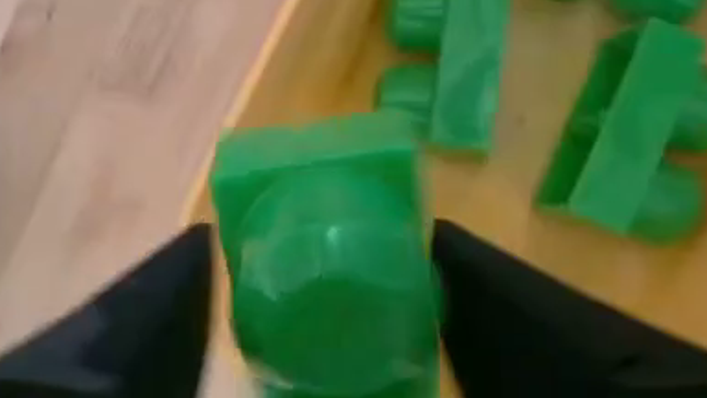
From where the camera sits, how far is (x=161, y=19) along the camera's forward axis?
0.233 metres

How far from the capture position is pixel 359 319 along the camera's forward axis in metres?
0.083

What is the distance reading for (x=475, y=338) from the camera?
0.296 feet

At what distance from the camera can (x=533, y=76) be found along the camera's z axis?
221mm

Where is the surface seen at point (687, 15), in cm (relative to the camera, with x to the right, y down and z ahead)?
(10.4, -5.8, 19.9)

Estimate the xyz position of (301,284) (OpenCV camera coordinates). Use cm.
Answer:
(-0.7, 1.1, 8.0)

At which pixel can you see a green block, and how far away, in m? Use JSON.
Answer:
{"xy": [330, 260], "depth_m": 0.080}

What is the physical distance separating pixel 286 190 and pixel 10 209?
0.200 metres

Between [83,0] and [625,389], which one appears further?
[83,0]

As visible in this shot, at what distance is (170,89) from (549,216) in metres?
0.151

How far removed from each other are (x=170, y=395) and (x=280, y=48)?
0.105m

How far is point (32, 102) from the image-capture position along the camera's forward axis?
9.27 inches

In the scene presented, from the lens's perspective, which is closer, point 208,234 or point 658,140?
point 208,234

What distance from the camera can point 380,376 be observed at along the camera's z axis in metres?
0.088

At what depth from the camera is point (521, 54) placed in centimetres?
22.2

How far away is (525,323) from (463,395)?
2.6 cm

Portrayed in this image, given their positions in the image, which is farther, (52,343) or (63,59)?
(63,59)

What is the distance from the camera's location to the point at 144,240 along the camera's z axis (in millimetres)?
232
